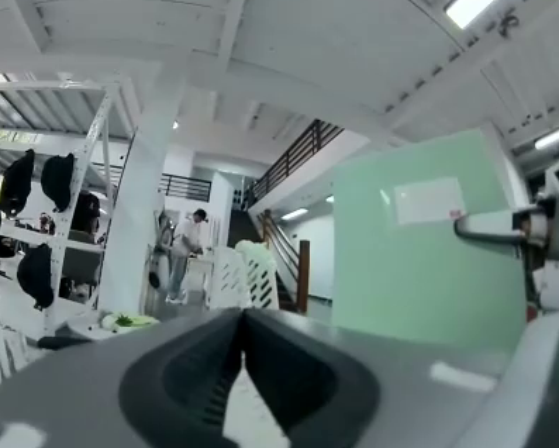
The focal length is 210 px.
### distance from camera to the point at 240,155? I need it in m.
7.565 m

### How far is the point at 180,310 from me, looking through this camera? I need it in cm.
267.8 cm

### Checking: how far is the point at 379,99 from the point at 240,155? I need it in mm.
6133 mm

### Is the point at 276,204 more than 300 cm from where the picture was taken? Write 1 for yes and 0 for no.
1

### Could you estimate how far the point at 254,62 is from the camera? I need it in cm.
168.8 cm

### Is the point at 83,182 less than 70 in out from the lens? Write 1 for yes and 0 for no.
1

